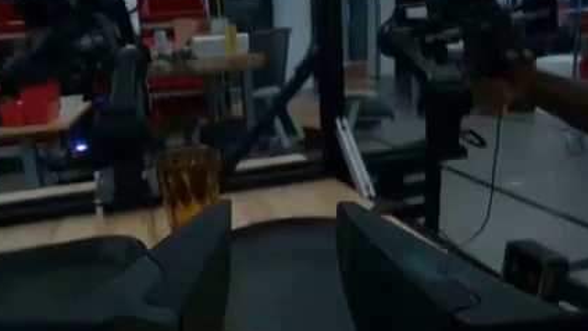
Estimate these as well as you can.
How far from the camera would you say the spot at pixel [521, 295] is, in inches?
2.7

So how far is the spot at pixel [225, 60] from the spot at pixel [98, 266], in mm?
1871

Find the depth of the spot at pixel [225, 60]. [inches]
89.7

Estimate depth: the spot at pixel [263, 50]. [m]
2.505

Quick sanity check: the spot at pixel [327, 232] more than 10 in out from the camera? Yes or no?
yes

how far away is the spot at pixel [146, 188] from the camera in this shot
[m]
0.738

